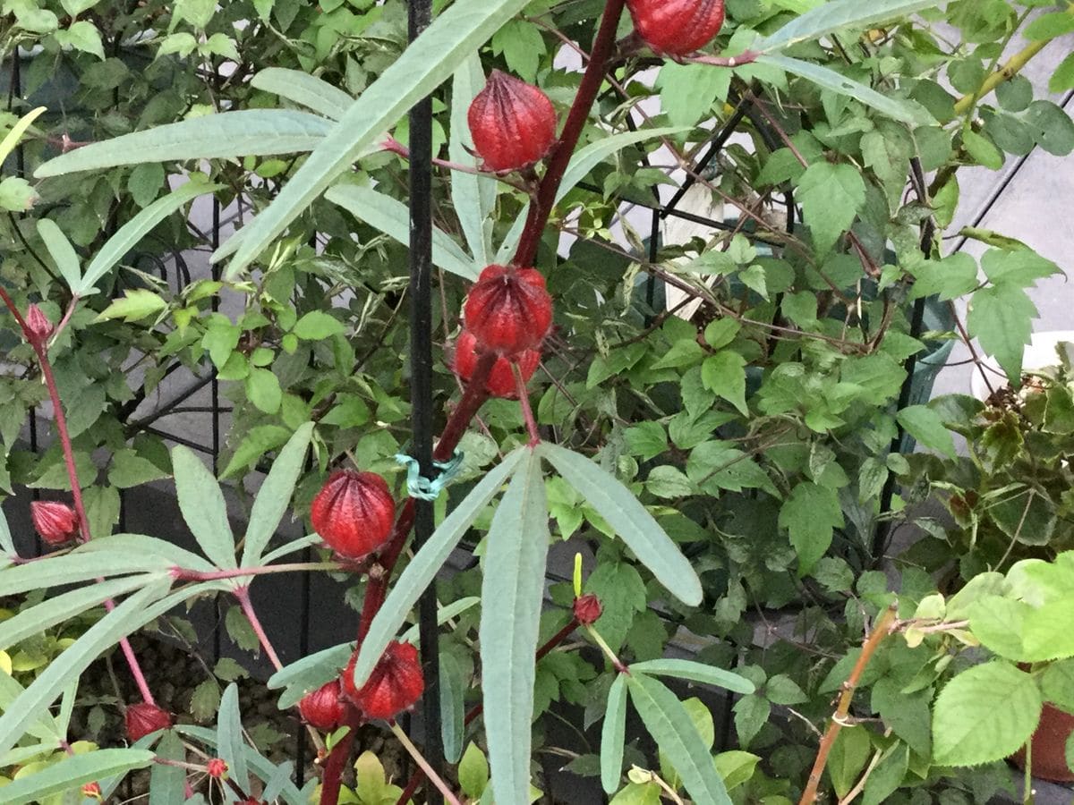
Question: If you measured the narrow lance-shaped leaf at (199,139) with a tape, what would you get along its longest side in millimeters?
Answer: 106 mm end to end.

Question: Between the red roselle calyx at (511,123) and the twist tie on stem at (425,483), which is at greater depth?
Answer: The twist tie on stem sits farther back.

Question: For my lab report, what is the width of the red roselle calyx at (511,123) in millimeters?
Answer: Around 35 mm across.

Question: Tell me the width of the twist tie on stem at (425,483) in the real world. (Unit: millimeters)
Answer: I'd say 23 mm.

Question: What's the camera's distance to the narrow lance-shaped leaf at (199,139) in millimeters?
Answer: About 562 mm.

